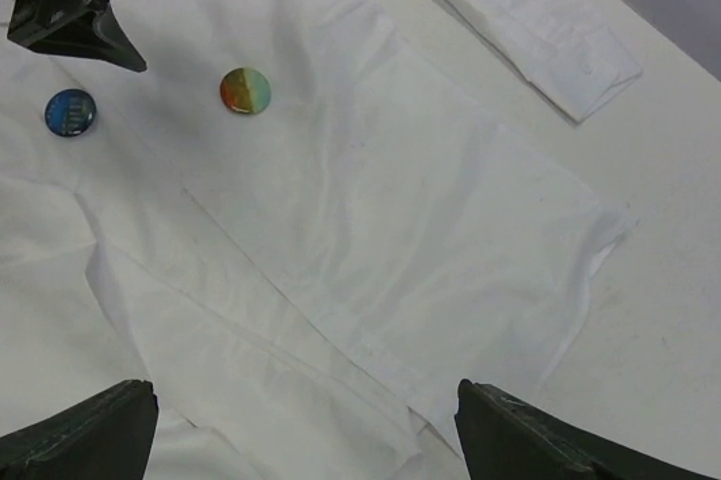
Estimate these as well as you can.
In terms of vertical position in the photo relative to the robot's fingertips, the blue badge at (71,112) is further up.
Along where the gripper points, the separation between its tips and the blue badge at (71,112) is 31.8 centimetres.
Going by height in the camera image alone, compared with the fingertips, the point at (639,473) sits lower.
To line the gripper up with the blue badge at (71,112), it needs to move 19.0 centimetres to the left.
